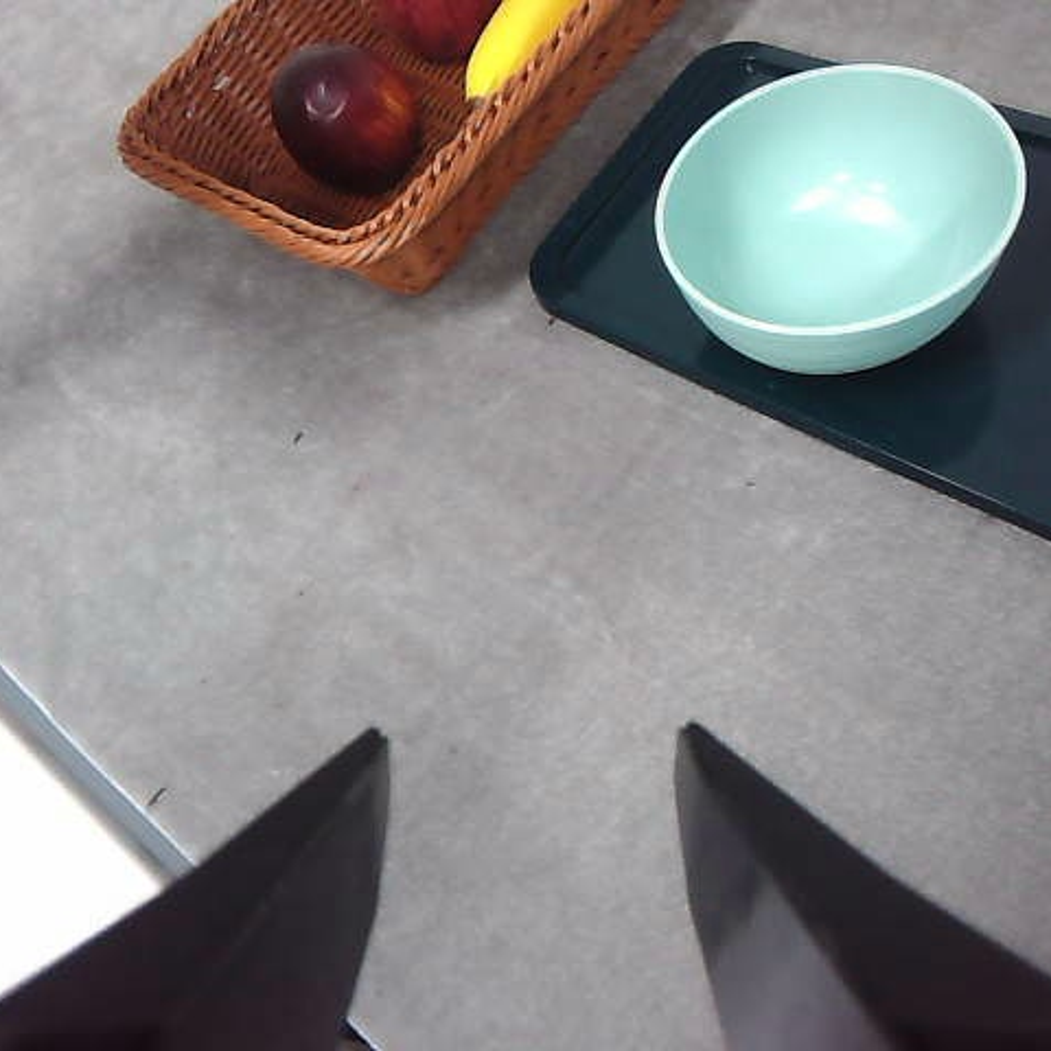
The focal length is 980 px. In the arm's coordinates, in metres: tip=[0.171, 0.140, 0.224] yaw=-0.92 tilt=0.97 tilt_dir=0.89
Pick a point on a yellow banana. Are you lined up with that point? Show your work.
Yellow banana: at (522, 33)
Where the gripper would land, going straight down: (751, 978)
Error right in the picture ≈ -0.049 m
Error up in the picture ≈ 0.370 m
Picture right, in the arm's axes = (cos(yaw), sin(yaw)) = (cos(-0.92), sin(-0.92)) = (0.606, -0.796)
Picture up, in the arm's axes = (-sin(yaw), cos(yaw)) = (0.796, 0.606)
Move = error right · picture right + error up · picture up = -0.049 · (0.606, -0.796) + 0.370 · (0.796, 0.606) = (0.265, 0.263) m
Target = tip + move = (0.171, 0.140) + (0.265, 0.263) = (0.436, 0.403) m
Distance to move = √(0.265² + 0.263²) = 0.373 m
Lined up (within 0.02 m)? 0.373 ≥ 0.02, so no
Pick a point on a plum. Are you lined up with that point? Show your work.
Plum: at (347, 114)
Where the gripper would land, going straight down: (751, 978)
Error right in the picture ≈ -0.128 m
Error up in the picture ≈ 0.342 m
Picture right, in the arm's axes = (cos(yaw), sin(yaw)) = (cos(-0.92), sin(-0.92)) = (0.606, -0.796)
Picture up, in the arm's axes = (-sin(yaw), cos(yaw)) = (0.796, 0.606)
Move = error right · picture right + error up · picture up = -0.128 · (0.606, -0.796) + 0.342 · (0.796, 0.606) = (0.195, 0.309) m
Target = tip + move = (0.171, 0.140) + (0.195, 0.309) = (0.366, 0.449) m
Distance to move = √(0.195² + 0.309²) = 0.365 m
Lined up (within 0.02 m)? 0.365 ≥ 0.02, so no
